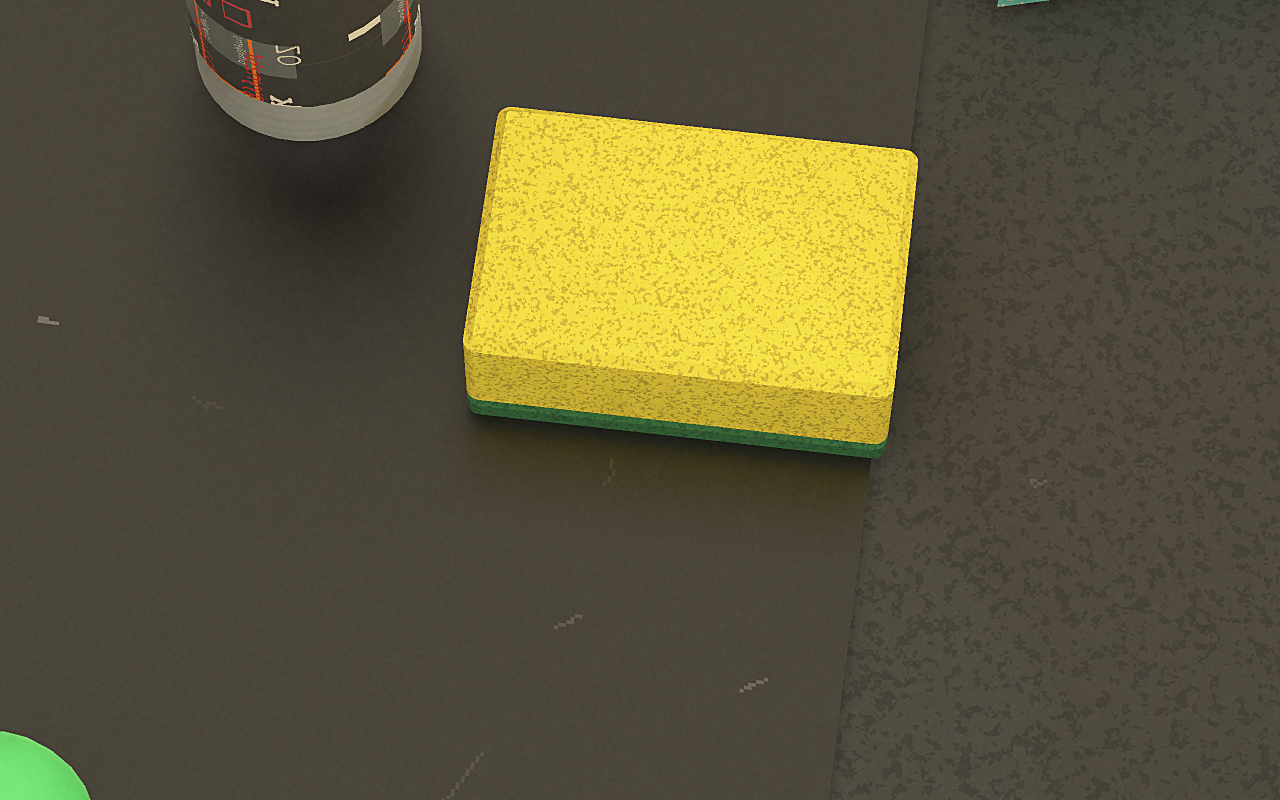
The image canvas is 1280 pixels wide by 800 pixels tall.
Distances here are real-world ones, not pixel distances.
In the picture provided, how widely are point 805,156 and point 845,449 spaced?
60 mm

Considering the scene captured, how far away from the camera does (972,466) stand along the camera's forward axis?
884 mm

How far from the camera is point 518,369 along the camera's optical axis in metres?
0.86

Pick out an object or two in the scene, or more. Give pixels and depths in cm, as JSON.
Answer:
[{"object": "sponge", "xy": [690, 282], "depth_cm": 86.4}]

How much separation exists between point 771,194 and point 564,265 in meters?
0.04

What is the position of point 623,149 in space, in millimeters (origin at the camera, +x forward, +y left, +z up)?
(876, 3, 51)

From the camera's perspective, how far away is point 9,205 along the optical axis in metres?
0.91

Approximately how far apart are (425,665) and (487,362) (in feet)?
0.20

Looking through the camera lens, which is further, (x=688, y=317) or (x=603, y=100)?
(x=603, y=100)

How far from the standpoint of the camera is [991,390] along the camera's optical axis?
2.925 feet

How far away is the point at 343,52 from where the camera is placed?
34.78 inches

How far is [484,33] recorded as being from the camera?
92.5 centimetres

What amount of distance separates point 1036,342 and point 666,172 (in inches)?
3.44

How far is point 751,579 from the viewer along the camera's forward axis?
87.1cm

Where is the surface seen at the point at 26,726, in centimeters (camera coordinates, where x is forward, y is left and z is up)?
(85.7, 12.2, -6.5)

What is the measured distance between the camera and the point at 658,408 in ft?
2.86
